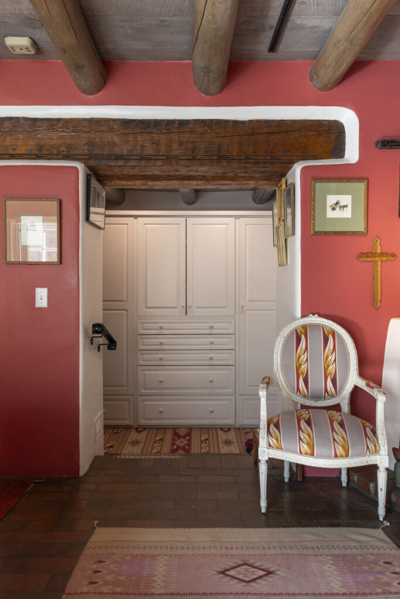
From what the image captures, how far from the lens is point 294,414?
2383 mm

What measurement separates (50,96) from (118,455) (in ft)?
8.24

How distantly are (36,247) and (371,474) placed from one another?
252 centimetres

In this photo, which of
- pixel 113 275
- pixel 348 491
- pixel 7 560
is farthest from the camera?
pixel 113 275

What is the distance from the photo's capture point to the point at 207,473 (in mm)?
2809

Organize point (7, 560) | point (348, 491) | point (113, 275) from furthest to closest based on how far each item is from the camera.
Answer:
point (113, 275), point (348, 491), point (7, 560)

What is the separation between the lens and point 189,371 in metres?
4.11

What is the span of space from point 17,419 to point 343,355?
7.02 feet

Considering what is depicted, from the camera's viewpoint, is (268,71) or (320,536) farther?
(268,71)

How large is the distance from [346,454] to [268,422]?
43 cm

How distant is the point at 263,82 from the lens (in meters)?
2.69

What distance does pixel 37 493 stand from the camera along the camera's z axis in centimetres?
253

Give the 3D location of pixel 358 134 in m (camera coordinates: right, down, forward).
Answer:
(1.02, -1.06, 2.71)

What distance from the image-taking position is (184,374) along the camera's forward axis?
4.11 m

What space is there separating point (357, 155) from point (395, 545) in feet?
7.29

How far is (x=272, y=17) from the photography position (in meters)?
2.20

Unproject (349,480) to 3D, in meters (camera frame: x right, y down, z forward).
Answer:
(0.93, 1.13, 2.63)

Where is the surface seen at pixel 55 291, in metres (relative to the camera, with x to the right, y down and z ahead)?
(-0.95, -0.06, 2.76)

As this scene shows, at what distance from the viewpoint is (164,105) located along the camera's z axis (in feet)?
8.80

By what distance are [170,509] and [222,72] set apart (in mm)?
2500

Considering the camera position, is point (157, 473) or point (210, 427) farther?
point (210, 427)

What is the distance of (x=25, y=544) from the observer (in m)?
2.01

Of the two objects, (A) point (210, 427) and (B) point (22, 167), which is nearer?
(B) point (22, 167)
